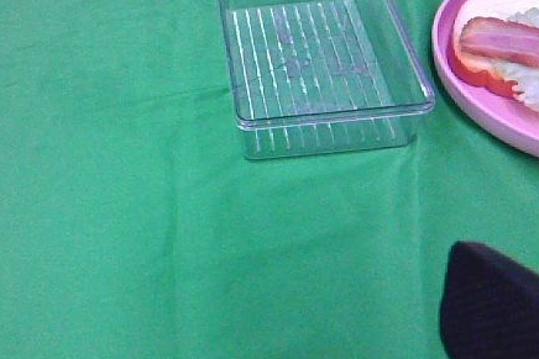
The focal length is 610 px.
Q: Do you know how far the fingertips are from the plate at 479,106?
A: 0.37m
